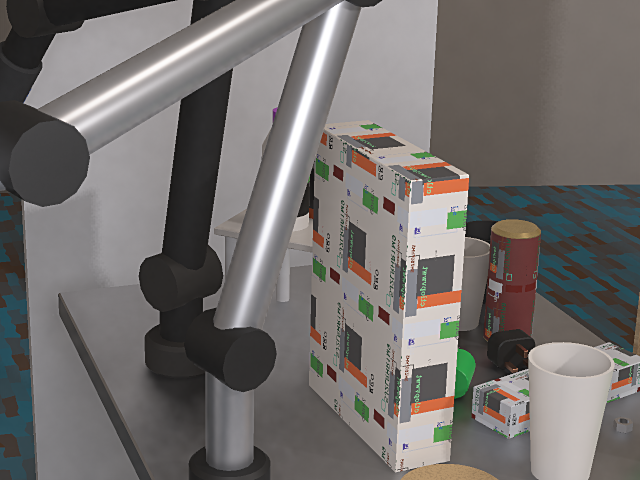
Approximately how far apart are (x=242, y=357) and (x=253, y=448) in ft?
0.341

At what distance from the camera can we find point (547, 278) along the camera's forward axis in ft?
11.426

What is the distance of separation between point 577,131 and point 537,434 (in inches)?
123.70

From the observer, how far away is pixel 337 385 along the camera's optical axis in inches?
50.52

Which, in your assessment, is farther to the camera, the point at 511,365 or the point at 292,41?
the point at 292,41

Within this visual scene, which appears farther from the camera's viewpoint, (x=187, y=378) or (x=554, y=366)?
(x=187, y=378)

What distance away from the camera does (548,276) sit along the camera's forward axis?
3.497 metres

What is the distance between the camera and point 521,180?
13.900ft

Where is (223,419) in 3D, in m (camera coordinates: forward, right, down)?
(1.100, -0.080, 0.149)

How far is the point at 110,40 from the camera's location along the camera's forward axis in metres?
1.664

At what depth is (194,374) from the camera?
1.356 meters

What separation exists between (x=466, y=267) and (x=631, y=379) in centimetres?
22.1

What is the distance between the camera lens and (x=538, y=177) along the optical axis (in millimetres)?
4241

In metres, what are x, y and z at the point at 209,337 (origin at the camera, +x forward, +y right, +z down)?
(1.082, -0.090, 0.079)

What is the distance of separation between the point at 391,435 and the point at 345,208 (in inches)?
8.26

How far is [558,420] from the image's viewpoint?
1.147m
